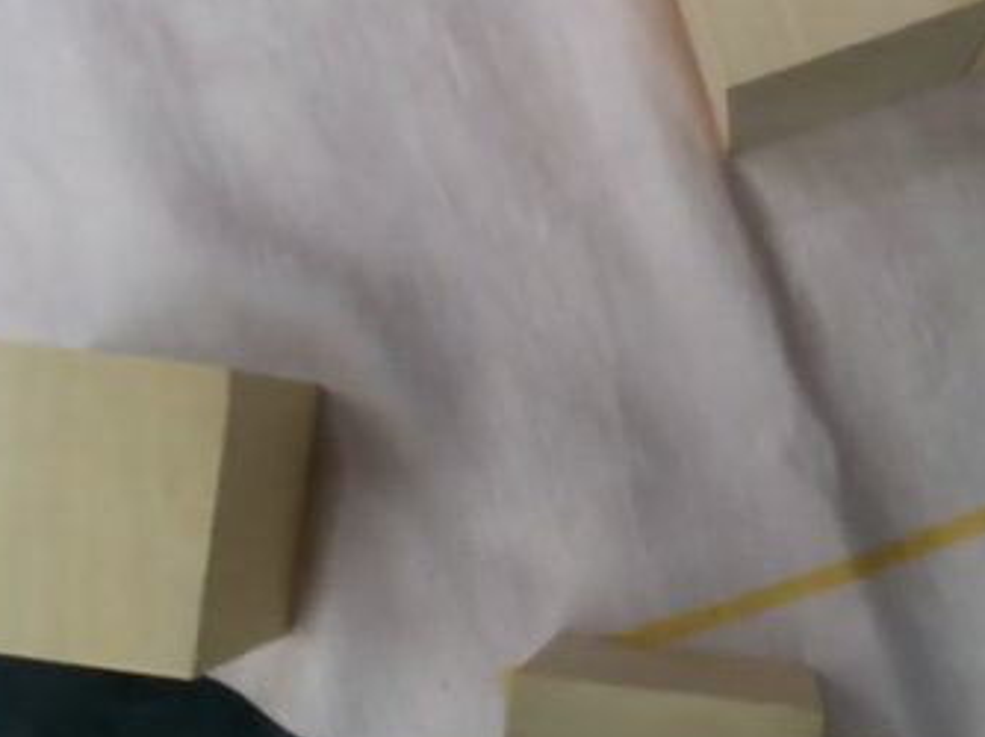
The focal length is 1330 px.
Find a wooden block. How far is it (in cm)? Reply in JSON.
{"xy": [101, 558], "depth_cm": 25.8}
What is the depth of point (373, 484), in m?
0.313
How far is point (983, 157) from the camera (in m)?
0.311
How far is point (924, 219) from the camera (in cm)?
31.1
